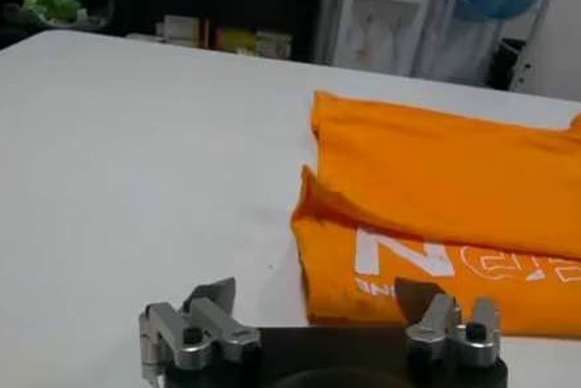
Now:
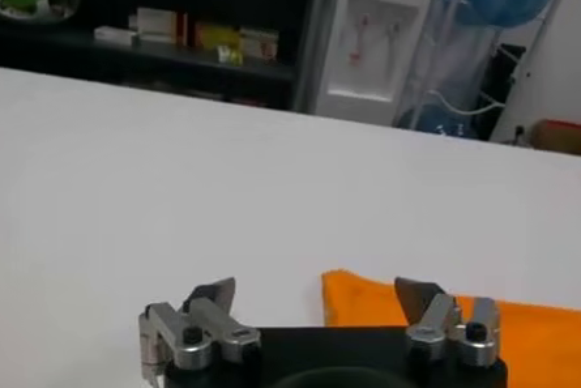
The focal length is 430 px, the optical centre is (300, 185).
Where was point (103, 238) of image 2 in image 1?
[155, 116]
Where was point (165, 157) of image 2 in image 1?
[195, 81]
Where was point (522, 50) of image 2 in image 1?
[522, 43]
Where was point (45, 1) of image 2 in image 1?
[83, 11]
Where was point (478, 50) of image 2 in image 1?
[481, 46]
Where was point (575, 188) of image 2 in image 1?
[523, 113]
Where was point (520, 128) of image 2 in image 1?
hidden
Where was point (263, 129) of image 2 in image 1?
[269, 70]
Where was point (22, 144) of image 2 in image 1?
[93, 71]
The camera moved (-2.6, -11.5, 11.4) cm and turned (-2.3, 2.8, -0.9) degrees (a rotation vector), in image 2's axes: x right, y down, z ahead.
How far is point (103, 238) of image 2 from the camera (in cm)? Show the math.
In image 1: (155, 116)
Lens distortion: small
With the camera's turn undone = (155, 116) rotated by (2.3, -2.8, 0.9) degrees = (131, 94)
Parallax in y = 94 − 238 = -144 px
Pixels from centre = 94 − 185 = -91 px
Depth = (focal length × move down − pixels from centre × move ahead) / parallax = (430 × (-11.5) − (-91) × 11.4) / (-144) = (-4945 − (-1037.4)) / (-144) = -3907.6 / (-144) = 27.1 cm
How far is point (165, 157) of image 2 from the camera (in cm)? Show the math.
In image 1: (195, 81)
Lens distortion: small
With the camera's turn undone = (195, 81) rotated by (2.3, -2.8, 0.9) degrees = (173, 59)
Parallax in y = 59 − 157 = -98 px
Pixels from centre = 59 − 185 = -126 px
Depth = (focal length × move down − pixels from centre × move ahead) / parallax = (430 × (-11.5) − (-126) × 11.4) / (-98) = (-4945 − (-1436.4)) / (-98) = -3508.6 / (-98) = 35.8 cm
